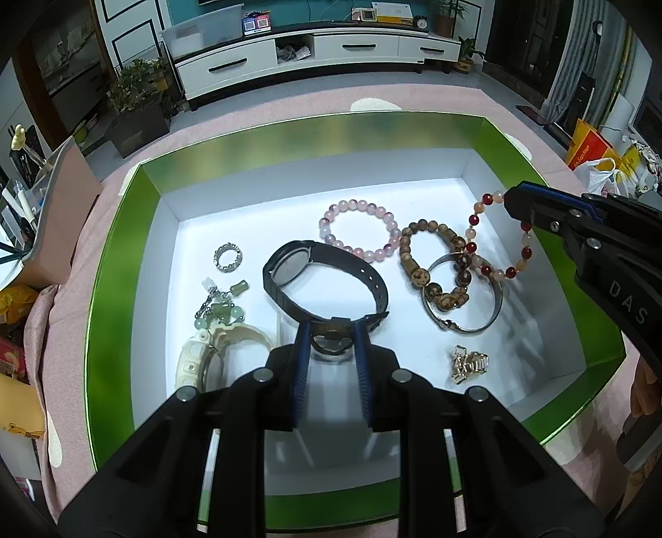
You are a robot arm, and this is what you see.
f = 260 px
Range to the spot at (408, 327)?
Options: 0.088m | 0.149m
0.149m
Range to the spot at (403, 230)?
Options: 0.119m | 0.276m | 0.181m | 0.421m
0.181m
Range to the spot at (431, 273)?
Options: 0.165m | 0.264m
0.165m
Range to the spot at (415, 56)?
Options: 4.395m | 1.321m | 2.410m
1.321m
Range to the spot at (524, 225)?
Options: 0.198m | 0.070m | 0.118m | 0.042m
0.118m
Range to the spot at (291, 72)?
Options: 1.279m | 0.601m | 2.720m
1.279m
